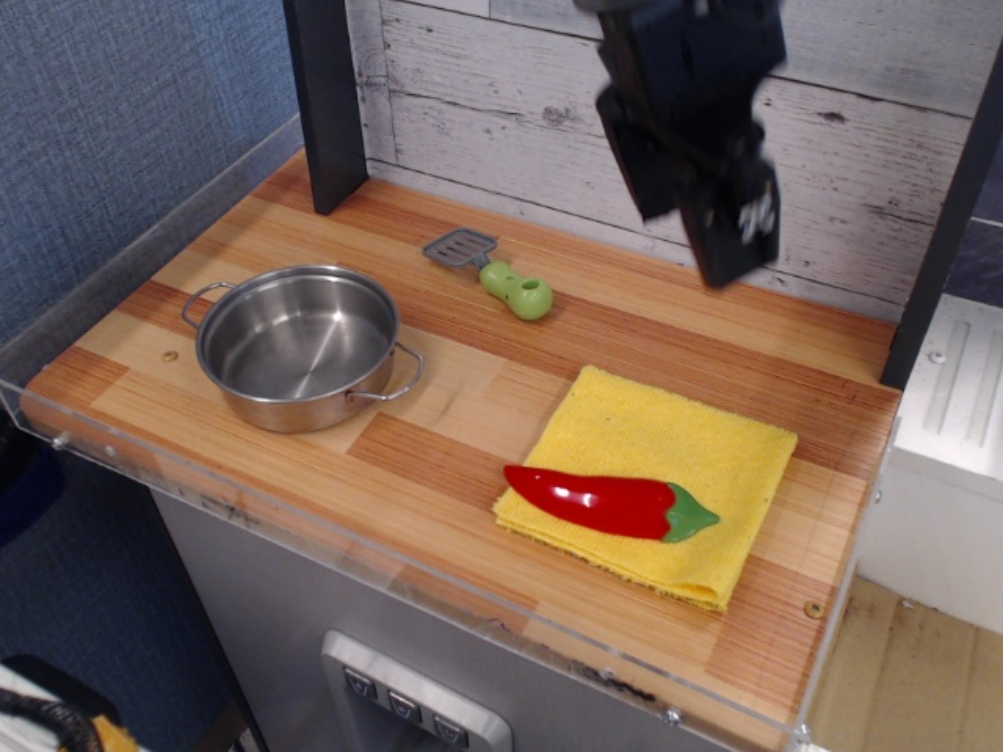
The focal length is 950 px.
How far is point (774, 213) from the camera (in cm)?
30.2
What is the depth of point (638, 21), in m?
0.274
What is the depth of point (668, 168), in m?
0.358
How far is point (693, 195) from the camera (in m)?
0.291
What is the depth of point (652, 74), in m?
0.286
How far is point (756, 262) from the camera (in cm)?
32.5
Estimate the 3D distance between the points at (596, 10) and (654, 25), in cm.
1.8
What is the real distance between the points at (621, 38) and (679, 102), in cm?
2.8
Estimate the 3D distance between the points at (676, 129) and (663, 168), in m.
0.067
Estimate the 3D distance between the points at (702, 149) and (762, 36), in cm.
4.3
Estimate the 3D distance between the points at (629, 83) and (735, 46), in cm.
3.4
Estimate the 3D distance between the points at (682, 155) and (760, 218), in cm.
3.9
